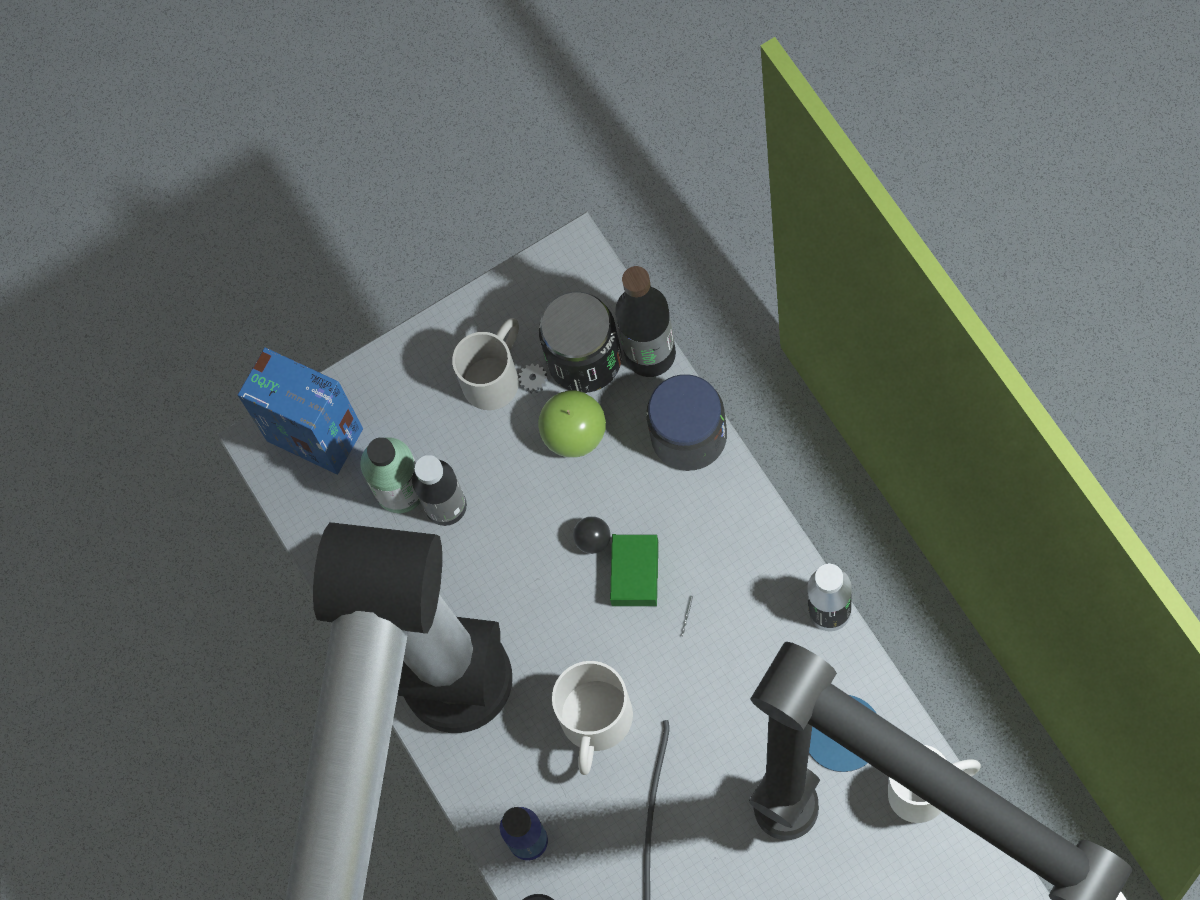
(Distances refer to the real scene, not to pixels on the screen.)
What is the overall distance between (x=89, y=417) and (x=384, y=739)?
1719mm

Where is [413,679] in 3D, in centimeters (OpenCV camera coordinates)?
(-20.2, 24.9, 293.0)

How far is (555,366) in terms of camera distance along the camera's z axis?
10.149 feet

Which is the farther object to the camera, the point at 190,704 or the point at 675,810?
the point at 190,704

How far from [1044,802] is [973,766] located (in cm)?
96.3

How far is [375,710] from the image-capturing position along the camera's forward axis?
8.305ft

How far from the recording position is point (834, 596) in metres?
2.93

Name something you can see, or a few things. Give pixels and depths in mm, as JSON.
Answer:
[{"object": "jar", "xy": [686, 422], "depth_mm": 3030}]

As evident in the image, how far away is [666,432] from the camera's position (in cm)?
302.8

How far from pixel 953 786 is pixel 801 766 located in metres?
0.28

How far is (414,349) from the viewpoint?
10.477 ft

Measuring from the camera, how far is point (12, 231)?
4.24m

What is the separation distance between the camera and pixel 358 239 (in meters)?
4.19

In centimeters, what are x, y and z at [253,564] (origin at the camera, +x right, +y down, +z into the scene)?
(-51.7, 17.1, 403.5)

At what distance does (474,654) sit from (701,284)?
1320 millimetres

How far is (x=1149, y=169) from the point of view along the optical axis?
4.11 m

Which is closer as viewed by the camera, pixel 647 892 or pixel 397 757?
pixel 647 892
